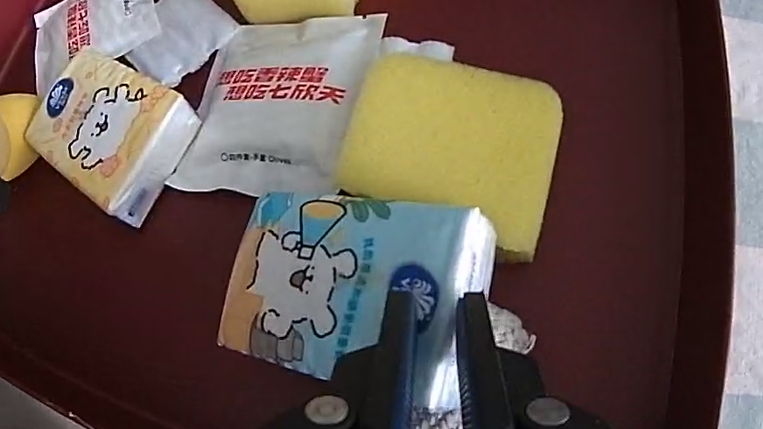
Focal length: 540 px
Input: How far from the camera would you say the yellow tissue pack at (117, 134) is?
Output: 17.8 centimeters
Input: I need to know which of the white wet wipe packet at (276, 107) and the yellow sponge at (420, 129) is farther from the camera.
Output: The white wet wipe packet
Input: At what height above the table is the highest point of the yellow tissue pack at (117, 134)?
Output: 2.8 centimeters
